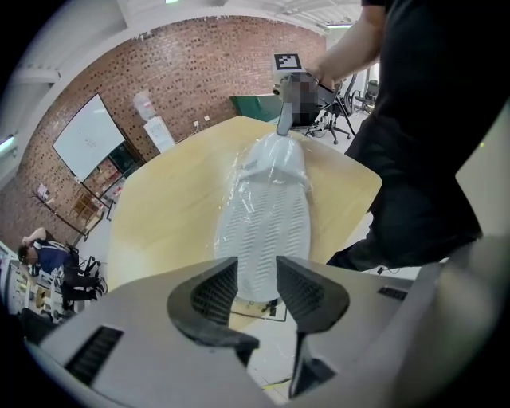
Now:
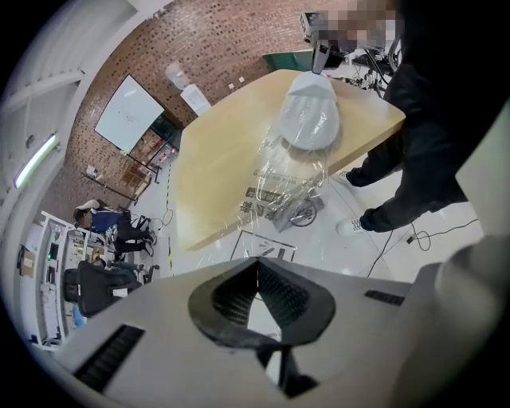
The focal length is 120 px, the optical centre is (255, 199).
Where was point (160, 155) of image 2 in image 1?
[115, 188]
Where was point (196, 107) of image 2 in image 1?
[158, 141]
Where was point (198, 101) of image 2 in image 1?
[160, 135]
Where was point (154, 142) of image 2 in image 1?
[110, 173]
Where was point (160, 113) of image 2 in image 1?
[120, 143]
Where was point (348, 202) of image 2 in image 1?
hidden
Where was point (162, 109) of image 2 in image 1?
[123, 139]
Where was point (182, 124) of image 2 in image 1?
[142, 157]
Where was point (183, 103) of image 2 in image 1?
[146, 135]
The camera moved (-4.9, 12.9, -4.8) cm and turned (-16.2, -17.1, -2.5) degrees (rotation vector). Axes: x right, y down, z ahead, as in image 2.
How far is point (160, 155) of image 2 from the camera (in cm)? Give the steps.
In image 1: (115, 188)
Lens distortion: too large to triangulate
Depth by eye ~ 207.1 cm
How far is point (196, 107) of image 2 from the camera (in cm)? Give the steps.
In image 1: (158, 141)
Lens distortion: too large to triangulate
Depth by eye ~ 174.4 cm
